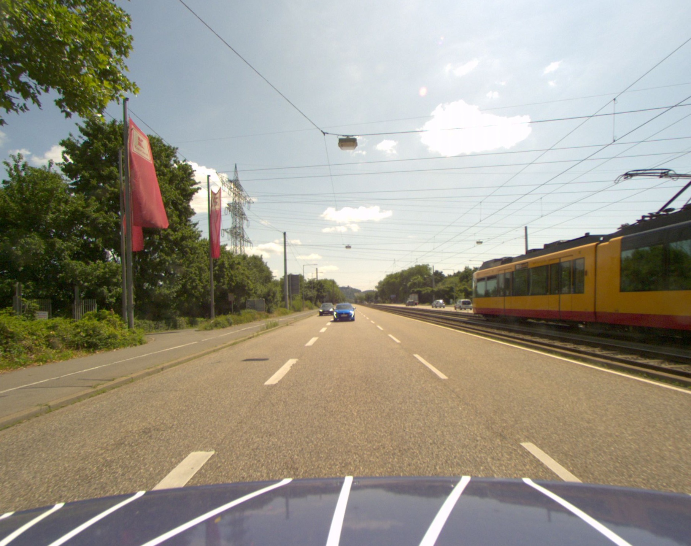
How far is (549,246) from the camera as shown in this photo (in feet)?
51.6

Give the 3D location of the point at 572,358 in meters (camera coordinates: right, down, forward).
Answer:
(5.44, 2.07, 8.07)

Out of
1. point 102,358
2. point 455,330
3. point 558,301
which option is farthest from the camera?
point 455,330

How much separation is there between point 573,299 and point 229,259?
104ft

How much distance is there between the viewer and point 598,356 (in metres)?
9.66

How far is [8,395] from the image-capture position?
639 cm

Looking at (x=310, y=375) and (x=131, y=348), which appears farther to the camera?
(x=131, y=348)

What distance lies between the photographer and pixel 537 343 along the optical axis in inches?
497

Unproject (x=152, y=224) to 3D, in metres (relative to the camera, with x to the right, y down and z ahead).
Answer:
(-7.88, -1.90, 14.49)

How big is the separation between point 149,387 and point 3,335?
555 centimetres

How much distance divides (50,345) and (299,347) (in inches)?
296

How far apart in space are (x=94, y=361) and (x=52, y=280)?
12.2 m

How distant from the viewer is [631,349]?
983cm

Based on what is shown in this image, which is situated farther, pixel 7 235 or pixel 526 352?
pixel 7 235

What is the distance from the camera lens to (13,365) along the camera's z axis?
28.1 ft

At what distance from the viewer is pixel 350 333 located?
17584 mm

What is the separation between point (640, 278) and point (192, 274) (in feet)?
87.6

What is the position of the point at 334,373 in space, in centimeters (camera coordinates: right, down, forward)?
(-26, 236, 794)

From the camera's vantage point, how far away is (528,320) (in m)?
17.2

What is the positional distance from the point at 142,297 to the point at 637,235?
2529 cm

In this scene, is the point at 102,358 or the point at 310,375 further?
the point at 102,358

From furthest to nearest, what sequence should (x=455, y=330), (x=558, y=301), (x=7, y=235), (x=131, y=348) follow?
(x=7, y=235)
(x=455, y=330)
(x=558, y=301)
(x=131, y=348)

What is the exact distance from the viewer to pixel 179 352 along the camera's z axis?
38.8 feet
